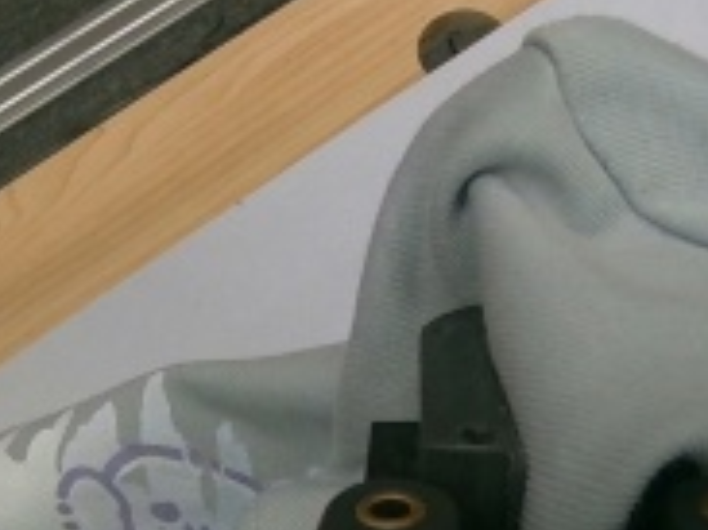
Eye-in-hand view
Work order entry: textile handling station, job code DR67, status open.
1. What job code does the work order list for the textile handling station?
The job code listed is DR67.
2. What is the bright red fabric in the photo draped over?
The fabric is pale grey-green, not red.
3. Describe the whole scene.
A pale grey-green fabric with a seam is bunched up on a light surface, and part of it carries a white and purple print. Dark gripper parts with a brass-coloured ring reach in from the bottom edge. A strip of light wood with a dark round spot crosses the upper left, beside a dark area with pale parallel lines.
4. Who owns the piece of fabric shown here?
The photo can't tell us who owns it.
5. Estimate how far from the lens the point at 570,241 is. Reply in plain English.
About 3.9 inches from the camera.
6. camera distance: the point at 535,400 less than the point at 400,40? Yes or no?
yes
